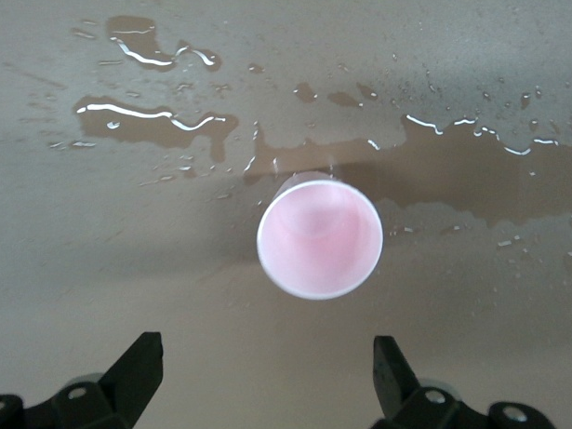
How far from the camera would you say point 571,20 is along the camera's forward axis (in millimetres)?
257

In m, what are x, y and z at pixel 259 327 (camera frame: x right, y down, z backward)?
(-0.024, 0.105, -0.336)

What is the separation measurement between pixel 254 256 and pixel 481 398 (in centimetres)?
28.3

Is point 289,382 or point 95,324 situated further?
point 289,382

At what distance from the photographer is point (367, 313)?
0.333m

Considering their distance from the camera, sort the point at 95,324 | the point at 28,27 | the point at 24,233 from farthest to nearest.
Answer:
the point at 95,324
the point at 24,233
the point at 28,27

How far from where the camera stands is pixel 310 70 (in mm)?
267

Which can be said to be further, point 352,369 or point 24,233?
point 352,369

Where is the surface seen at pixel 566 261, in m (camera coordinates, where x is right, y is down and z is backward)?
(0.253, 0.043, -0.318)

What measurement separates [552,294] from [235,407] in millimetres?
326

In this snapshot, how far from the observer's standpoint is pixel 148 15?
10.00 inches

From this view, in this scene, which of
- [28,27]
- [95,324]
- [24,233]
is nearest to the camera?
[28,27]

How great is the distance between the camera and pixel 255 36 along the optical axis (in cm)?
25.9

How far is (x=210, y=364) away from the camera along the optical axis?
348 millimetres

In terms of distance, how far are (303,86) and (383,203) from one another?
0.374 feet

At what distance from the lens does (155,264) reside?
0.314 metres

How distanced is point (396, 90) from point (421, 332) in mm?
222

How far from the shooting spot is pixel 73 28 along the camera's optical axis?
0.256 metres

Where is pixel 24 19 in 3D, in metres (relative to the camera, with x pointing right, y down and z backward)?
(-0.182, -0.136, -0.255)

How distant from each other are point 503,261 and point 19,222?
418mm

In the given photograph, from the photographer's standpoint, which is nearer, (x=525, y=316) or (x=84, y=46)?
(x=84, y=46)

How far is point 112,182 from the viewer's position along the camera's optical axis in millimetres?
291

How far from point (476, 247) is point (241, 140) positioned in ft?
0.729
